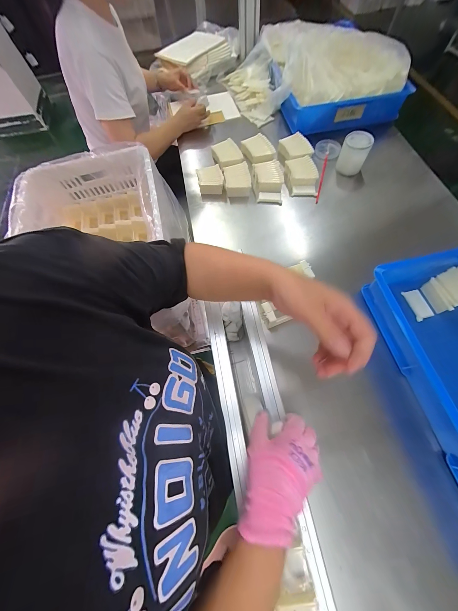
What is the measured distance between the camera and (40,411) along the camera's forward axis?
15.5 centimetres

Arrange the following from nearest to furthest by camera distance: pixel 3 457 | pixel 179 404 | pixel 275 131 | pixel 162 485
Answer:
1. pixel 3 457
2. pixel 162 485
3. pixel 179 404
4. pixel 275 131

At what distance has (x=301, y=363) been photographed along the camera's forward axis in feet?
2.278

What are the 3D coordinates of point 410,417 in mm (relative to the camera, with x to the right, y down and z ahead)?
(391, 240, 486)

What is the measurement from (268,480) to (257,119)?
3.747ft

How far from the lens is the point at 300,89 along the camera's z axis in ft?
2.624

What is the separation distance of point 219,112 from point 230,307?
1011 mm

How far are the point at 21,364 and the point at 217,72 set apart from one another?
148.7cm

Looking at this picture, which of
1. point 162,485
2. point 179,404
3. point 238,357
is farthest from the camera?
point 238,357

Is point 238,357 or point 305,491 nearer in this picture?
point 305,491

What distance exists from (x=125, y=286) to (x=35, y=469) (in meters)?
0.150

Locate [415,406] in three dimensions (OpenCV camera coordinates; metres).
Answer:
(0.399, 0.217, 0.483)

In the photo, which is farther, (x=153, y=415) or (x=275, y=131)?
(x=275, y=131)

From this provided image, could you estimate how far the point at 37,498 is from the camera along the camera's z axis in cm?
14.5

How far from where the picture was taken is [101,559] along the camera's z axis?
0.513 feet

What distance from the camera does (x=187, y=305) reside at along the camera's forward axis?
1.746 feet

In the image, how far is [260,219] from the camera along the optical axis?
74.9 cm

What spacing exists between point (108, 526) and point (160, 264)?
239mm

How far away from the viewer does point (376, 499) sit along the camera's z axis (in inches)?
16.72

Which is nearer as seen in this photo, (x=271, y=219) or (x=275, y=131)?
(x=271, y=219)

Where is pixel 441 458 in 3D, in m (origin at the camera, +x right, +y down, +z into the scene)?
(0.429, 0.309, 0.456)

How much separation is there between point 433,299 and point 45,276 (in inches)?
28.64

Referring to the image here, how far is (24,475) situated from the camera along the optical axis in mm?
144
